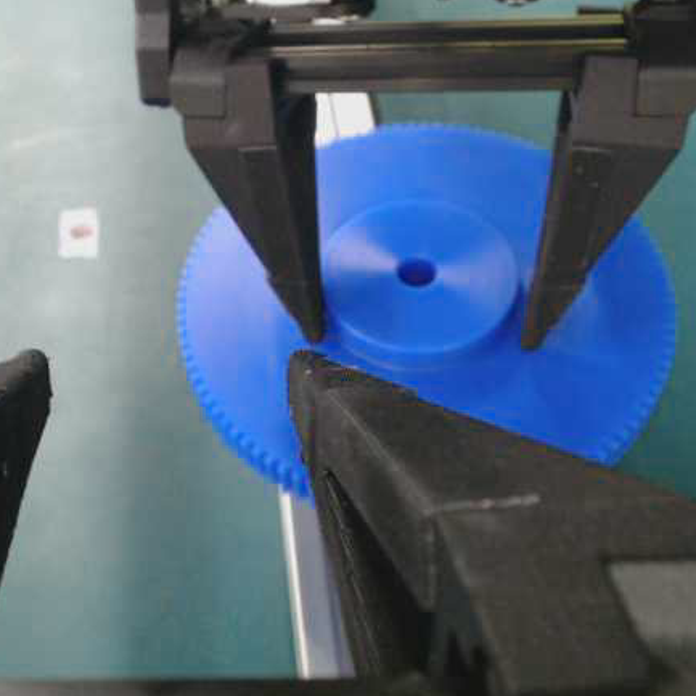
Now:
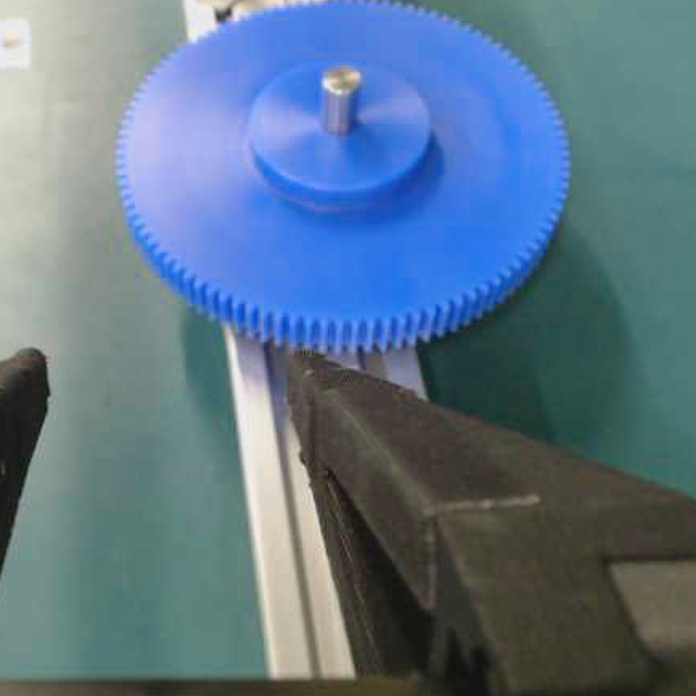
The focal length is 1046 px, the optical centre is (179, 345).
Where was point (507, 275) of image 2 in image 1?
hidden
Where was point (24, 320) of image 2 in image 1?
[80, 521]
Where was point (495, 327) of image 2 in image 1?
hidden
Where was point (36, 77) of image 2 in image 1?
[102, 269]
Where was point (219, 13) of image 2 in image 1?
hidden
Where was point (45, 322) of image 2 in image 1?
[101, 524]
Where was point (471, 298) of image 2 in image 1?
hidden
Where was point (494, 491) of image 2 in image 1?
on the gripper
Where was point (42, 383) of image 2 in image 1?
on the gripper
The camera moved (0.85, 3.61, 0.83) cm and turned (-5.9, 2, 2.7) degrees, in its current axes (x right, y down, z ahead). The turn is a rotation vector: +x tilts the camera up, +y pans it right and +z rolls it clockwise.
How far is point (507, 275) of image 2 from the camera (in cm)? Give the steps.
In image 1: hidden, so can't triangulate
Depth by eye ≈ 31.2 cm
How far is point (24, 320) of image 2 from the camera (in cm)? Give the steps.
In image 1: (80, 521)
Lens distortion: small
Without the rotation = (80, 521) rotated by (5.9, -2, -2.7) degrees = (50, 417)
Parallax in y = 417 − 320 = 97 px
Pixels from centre = 417 − 345 = 72 px
Depth = (focal length × move down − pixels from centre × move ahead) / parallax = (1046 × 3.61 − 72 × 0.83) / 97 = (3776.06 − 59.76) / 97 = 3716.3 / 97 = 38.3 cm
